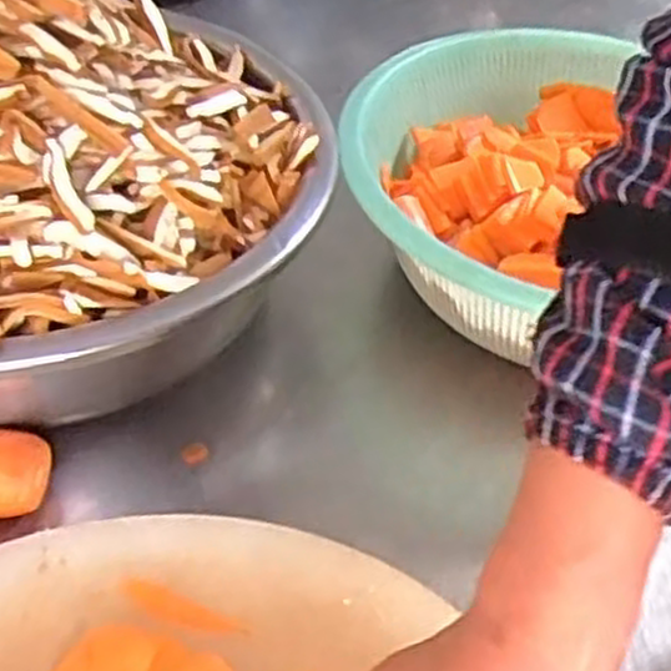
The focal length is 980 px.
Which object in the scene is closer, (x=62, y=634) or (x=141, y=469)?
(x=62, y=634)

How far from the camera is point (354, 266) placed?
0.734 meters

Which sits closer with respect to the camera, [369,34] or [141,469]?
[141,469]

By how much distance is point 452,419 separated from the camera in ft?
2.097

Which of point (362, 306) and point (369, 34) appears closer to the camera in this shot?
point (362, 306)

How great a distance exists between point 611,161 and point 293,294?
388mm

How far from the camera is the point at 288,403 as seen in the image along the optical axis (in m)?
0.628

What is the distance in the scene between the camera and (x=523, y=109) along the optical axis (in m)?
0.782

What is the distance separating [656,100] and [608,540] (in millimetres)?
143

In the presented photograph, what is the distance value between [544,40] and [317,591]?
48.9 centimetres

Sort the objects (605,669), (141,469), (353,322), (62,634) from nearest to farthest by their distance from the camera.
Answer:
(605,669), (62,634), (141,469), (353,322)

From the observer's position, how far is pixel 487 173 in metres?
0.662

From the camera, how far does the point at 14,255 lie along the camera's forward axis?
0.513 m

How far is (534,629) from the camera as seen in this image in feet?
0.998

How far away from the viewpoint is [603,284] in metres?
0.304

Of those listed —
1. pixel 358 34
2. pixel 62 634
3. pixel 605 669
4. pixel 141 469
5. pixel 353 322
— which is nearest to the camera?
pixel 605 669

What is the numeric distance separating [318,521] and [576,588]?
280 millimetres

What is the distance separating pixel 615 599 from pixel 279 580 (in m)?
0.234

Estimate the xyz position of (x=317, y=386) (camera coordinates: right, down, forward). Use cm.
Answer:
(-1.0, 3.1, 64.2)

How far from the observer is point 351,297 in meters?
0.709

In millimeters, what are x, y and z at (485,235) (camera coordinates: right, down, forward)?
(98, -66, 624)

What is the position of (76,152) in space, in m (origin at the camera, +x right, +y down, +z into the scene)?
(-0.133, -0.097, 0.526)

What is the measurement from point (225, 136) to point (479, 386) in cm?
23.9
